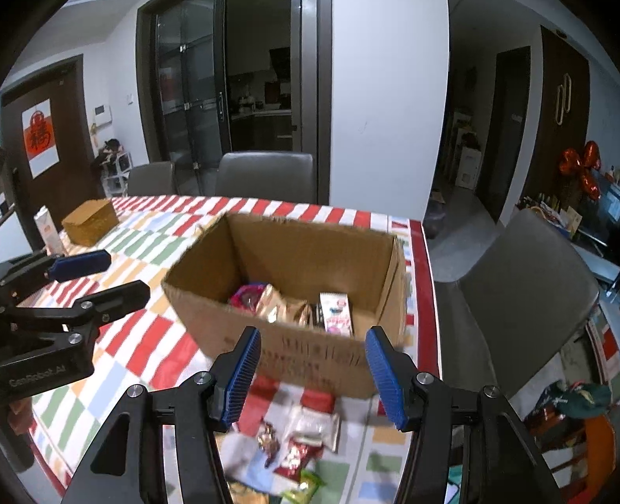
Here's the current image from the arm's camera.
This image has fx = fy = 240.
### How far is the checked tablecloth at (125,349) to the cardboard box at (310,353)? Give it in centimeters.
They're about 33.4 centimeters apart.

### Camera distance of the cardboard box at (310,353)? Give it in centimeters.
It's roughly 19.2 centimeters from the lens.

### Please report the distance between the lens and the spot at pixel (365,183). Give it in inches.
The depth is 52.6 inches.

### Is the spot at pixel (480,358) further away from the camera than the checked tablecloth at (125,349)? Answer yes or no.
yes

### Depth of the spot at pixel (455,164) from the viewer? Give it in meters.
About 2.860 meters from the camera.

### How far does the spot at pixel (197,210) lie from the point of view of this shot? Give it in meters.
0.662 meters or so.

